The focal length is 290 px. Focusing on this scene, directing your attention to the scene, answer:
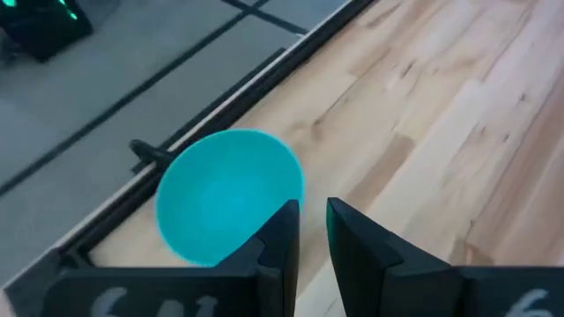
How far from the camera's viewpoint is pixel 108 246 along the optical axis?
1.144ft

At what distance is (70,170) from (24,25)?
1.208m

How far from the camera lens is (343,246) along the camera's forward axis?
8.3 centimetres

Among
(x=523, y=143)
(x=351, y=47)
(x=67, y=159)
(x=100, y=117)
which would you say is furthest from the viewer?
(x=100, y=117)

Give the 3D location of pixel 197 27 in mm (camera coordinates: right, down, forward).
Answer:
(-640, -984, 2088)

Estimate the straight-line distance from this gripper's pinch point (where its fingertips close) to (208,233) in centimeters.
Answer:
22.4

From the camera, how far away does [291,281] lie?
70 millimetres

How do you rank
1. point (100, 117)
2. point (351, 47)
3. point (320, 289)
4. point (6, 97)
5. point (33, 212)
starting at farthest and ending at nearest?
point (6, 97) > point (100, 117) > point (33, 212) > point (351, 47) > point (320, 289)

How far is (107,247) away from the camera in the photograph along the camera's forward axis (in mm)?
348

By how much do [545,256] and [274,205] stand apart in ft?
0.922

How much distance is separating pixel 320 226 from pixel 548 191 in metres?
0.261

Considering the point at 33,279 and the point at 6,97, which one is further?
the point at 6,97

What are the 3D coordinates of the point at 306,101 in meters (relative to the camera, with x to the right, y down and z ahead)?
(0.033, -0.091, 0.436)

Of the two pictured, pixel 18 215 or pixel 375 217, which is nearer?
pixel 375 217

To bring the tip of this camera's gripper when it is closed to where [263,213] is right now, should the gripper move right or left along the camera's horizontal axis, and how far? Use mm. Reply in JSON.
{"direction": "left", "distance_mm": 35}

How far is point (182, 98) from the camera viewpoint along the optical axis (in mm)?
1723

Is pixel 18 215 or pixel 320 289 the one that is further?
pixel 18 215

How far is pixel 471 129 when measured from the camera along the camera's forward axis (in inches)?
14.75

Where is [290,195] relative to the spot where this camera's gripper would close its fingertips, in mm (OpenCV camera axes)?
(-4, 18, 194)

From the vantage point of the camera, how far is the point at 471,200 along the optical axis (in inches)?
12.79

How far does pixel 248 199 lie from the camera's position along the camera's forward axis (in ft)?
1.094

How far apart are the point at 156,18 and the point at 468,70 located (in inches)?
95.18

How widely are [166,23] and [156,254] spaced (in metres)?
2.300

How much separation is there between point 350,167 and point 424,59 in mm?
238

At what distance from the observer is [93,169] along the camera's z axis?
60.65 inches

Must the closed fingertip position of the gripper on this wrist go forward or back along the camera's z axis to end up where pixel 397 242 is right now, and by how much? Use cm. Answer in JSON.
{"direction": "back", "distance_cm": 4.0}

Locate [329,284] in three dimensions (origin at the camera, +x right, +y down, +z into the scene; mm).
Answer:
(46, 129, 296)
